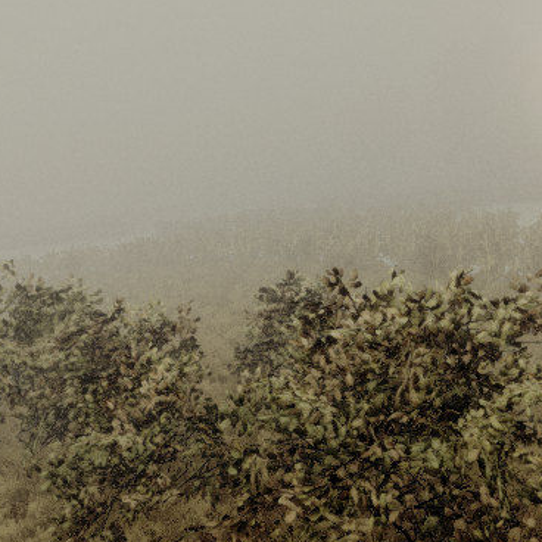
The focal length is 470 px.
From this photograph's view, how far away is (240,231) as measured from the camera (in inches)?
1200

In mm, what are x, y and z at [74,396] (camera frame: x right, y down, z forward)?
(-2910, 1851, 7669)

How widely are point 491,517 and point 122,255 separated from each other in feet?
92.9

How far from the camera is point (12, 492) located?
8619mm

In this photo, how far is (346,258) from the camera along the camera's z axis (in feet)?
72.6

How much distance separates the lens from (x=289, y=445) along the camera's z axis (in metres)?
5.79

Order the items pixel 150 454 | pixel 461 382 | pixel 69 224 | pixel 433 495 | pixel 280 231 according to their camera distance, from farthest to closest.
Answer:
pixel 69 224, pixel 280 231, pixel 150 454, pixel 433 495, pixel 461 382

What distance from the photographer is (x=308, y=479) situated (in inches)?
259

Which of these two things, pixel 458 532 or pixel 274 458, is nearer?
pixel 458 532

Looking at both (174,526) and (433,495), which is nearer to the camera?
(433,495)

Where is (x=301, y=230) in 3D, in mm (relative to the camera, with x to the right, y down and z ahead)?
(1848, -2424, 26927)

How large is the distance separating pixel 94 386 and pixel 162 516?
2.03 meters

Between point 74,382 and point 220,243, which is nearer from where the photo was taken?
point 74,382

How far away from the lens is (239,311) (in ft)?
53.3

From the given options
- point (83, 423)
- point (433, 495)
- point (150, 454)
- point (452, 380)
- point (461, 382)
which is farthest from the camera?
point (83, 423)

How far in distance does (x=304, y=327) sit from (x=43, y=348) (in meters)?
4.93

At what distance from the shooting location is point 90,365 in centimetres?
829
